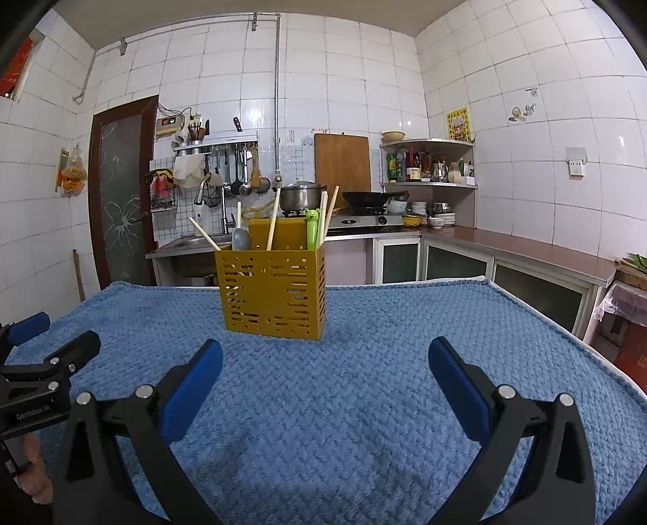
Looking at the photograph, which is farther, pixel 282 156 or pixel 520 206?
pixel 282 156

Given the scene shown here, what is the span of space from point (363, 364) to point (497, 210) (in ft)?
5.47

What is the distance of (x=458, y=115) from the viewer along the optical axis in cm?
154.0

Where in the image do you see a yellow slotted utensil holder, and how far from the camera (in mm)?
[272, 294], 343 mm

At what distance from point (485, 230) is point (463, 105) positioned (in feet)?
3.34

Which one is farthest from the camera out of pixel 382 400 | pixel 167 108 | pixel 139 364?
pixel 167 108

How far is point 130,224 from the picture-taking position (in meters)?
1.47

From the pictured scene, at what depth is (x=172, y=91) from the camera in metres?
1.30

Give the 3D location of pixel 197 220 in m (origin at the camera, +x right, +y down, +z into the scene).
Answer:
(-0.854, -0.288, 1.534)

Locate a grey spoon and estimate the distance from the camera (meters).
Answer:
(241, 239), 0.387 meters

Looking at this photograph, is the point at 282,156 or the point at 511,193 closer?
the point at 511,193

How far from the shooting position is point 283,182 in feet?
5.59

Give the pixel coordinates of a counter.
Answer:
(527, 247)

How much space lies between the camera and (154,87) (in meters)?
1.24

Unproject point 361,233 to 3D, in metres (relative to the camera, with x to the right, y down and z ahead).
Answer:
(0.203, -0.153, 1.322)

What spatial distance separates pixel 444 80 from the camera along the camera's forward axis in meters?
1.55

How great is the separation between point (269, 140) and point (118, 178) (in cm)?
121.9

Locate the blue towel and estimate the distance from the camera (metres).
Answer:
(364, 385), 0.251 metres

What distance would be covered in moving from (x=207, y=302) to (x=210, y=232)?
50.39 inches

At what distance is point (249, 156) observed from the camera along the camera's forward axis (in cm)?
155.7

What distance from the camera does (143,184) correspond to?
55.86 inches

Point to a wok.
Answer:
(370, 199)

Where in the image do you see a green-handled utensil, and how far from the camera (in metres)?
(312, 228), 0.380 metres
